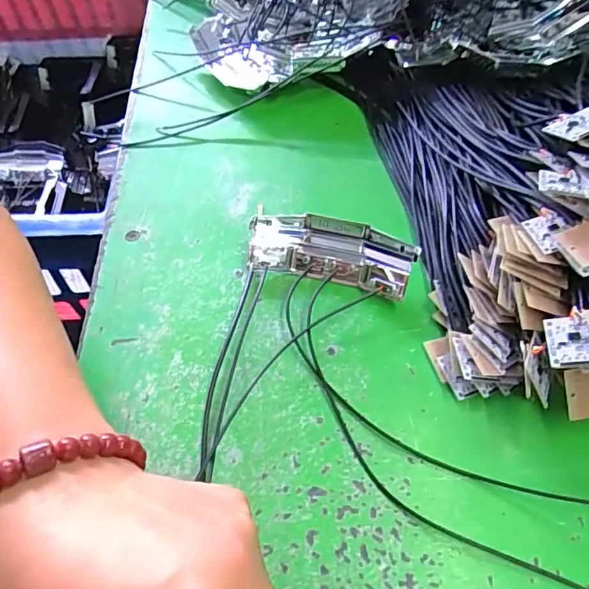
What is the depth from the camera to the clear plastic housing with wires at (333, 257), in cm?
30.6
